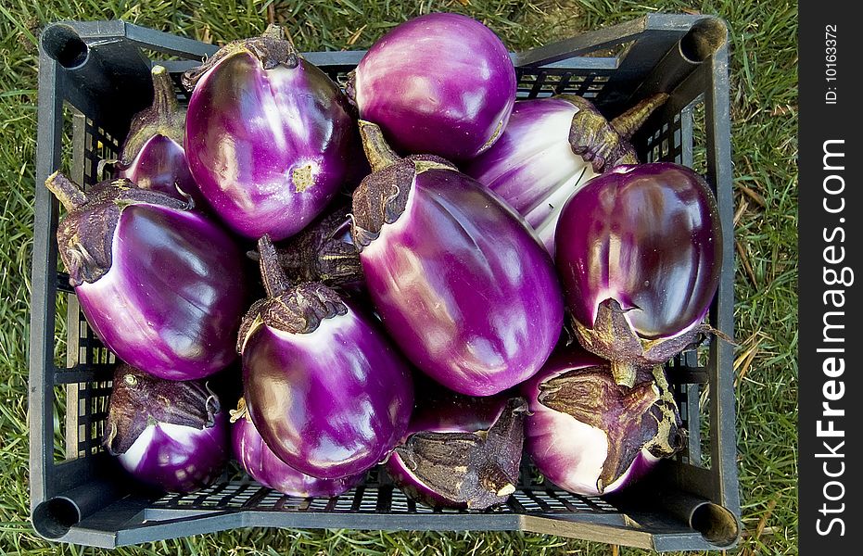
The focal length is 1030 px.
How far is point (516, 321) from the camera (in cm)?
53.4
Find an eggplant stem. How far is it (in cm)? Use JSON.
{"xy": [271, 268], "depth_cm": 56.3}
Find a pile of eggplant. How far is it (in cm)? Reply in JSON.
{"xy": [389, 277], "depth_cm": 53.7}
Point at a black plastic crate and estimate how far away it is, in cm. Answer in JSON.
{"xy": [80, 381], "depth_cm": 63.2}
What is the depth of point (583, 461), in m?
0.616
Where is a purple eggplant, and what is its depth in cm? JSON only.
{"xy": [454, 271], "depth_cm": 52.6}
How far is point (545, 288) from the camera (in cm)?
54.7
